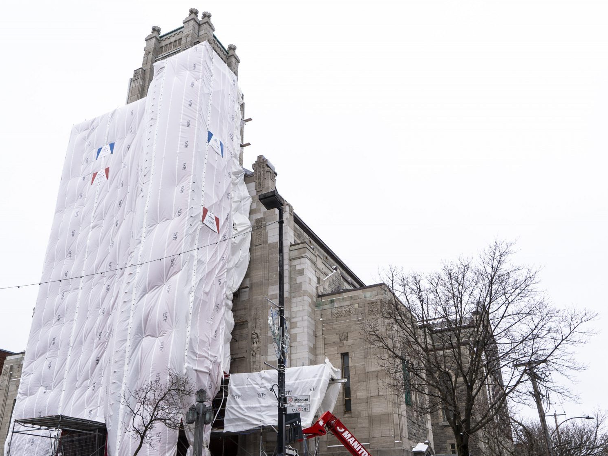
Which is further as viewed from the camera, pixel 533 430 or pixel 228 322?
pixel 533 430

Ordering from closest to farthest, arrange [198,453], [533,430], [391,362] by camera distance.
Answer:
1. [198,453]
2. [391,362]
3. [533,430]

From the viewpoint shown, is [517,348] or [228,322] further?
[228,322]

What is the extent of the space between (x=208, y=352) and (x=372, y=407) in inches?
353

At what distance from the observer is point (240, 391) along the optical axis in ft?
94.7

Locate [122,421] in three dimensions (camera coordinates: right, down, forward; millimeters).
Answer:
(-8593, 9155, 26428)

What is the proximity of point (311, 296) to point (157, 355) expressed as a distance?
33.1 ft

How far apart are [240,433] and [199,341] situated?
16.7 ft

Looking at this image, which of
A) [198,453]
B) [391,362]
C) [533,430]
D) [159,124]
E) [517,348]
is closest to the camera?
[198,453]

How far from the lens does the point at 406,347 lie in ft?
83.6

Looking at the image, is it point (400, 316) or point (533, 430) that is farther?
point (533, 430)

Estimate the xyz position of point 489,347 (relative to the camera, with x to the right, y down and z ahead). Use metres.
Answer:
(7.83, 5.07, 23.77)

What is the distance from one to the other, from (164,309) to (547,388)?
17.8 metres

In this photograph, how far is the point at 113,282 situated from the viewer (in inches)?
1263

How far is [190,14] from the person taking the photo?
44929 mm

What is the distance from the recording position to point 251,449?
30257mm

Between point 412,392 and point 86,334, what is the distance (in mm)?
19071

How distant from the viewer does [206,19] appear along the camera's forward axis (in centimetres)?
4504

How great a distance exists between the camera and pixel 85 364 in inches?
1214

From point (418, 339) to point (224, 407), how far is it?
1095 cm

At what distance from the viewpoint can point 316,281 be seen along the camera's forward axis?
34.8 meters

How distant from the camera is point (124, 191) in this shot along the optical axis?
34914 millimetres

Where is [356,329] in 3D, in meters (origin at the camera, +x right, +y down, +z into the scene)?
(2.96, 5.72, 31.41)
